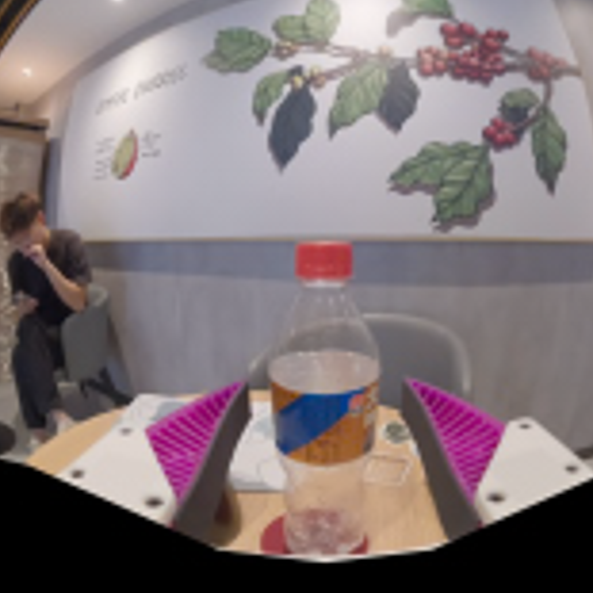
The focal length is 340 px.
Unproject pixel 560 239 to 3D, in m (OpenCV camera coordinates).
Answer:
(0.951, -0.181, 0.919)

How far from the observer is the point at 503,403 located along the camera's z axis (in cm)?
113.8

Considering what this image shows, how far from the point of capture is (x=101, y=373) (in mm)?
1729

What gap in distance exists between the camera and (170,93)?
135.8 cm

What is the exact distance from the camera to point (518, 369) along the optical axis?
3.572 feet

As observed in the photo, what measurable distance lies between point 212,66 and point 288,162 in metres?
0.661

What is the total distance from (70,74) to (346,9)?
2249mm

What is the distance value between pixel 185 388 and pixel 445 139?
1645mm

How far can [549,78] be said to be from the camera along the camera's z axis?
78.0 cm

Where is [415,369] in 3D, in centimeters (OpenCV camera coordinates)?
(36.6, 23.5, 99.0)

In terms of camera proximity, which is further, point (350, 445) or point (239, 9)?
point (239, 9)

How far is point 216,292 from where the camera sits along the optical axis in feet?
4.786

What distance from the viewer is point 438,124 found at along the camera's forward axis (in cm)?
98.7

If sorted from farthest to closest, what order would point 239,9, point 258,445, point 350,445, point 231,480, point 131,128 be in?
1. point 131,128
2. point 239,9
3. point 258,445
4. point 231,480
5. point 350,445

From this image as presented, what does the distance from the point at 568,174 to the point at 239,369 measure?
5.232 feet

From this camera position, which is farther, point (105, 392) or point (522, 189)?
point (105, 392)

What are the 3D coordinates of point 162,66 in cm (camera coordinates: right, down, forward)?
(-75.1, -118.0, 135.8)

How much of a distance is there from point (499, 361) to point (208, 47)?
6.240 ft

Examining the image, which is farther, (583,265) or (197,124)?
(197,124)

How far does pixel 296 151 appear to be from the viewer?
118.4 cm

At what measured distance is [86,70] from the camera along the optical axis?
164.0 cm

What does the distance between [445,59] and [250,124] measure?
824 millimetres

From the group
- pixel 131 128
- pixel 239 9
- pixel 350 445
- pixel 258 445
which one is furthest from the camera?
pixel 131 128
